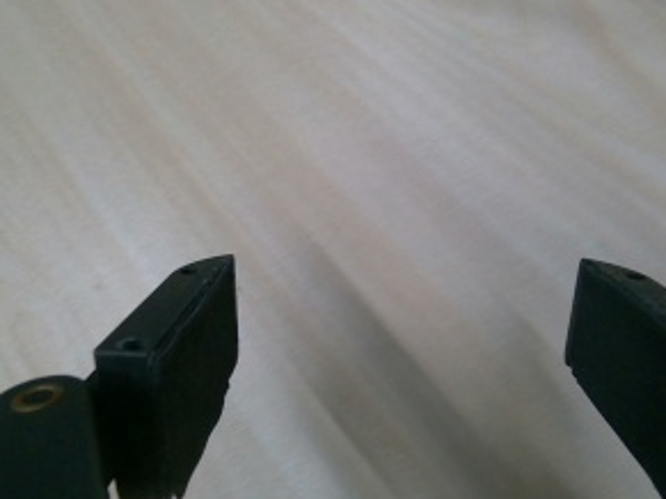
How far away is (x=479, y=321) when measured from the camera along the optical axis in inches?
4.84

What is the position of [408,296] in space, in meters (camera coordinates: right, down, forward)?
(0.020, 0.012, 0.128)

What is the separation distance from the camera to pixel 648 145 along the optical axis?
0.414ft

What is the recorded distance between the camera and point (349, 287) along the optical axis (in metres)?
0.13

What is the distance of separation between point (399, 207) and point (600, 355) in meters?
0.07

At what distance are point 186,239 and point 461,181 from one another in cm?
7.9

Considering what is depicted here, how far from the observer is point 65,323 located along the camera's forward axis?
0.472 ft

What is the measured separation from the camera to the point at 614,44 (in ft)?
0.45

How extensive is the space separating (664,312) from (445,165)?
7.7 centimetres

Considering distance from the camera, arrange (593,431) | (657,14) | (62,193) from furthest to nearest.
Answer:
(62,193) → (657,14) → (593,431)

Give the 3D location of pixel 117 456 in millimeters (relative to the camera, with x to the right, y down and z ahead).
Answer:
(-29, 28, 68)

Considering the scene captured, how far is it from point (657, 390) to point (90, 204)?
0.492 ft

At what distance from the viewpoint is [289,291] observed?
13.4 cm

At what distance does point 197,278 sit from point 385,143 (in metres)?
0.08

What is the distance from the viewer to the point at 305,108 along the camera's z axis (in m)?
0.15

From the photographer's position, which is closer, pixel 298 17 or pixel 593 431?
pixel 593 431

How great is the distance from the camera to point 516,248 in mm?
126

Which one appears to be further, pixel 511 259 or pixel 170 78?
pixel 170 78

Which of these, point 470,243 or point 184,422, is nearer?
point 184,422

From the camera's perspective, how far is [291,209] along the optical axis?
14.1 cm

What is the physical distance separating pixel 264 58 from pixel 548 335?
11.5 centimetres

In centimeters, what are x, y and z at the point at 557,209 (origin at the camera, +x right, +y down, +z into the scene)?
(5.8, -1.0, 12.7)

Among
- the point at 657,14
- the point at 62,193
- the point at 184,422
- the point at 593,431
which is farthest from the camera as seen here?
the point at 62,193
